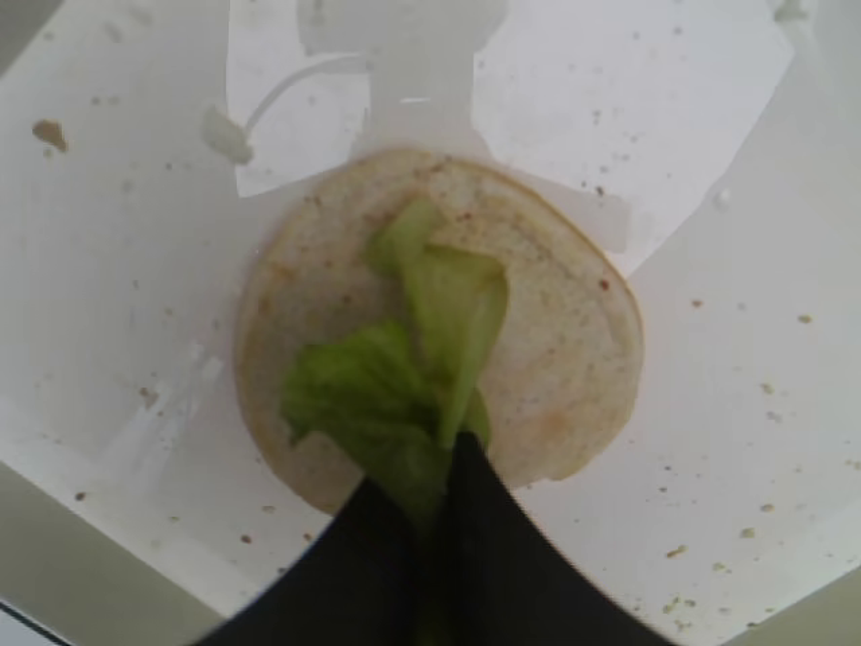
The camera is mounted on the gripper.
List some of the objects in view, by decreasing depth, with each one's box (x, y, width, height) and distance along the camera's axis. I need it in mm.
round flour tortilla: [235, 151, 408, 362], 146 mm
brown food crumb: [32, 120, 37, 32], 136 mm

